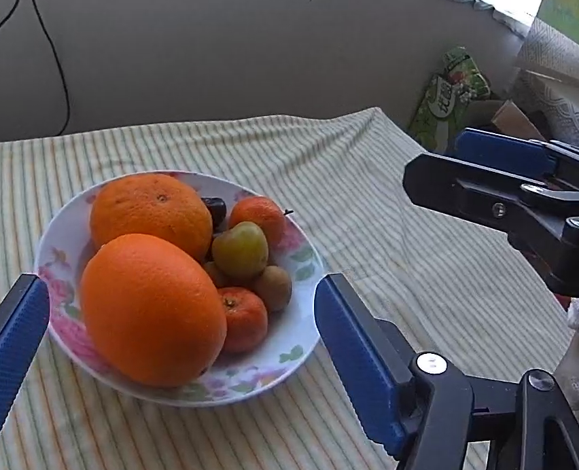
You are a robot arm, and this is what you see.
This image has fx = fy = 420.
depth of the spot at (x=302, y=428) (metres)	0.221
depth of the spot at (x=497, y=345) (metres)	0.314
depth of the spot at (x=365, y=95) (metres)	0.789
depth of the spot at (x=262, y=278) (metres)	0.246
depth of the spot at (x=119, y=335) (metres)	0.160
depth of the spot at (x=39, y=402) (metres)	0.177
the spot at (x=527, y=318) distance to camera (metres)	0.349
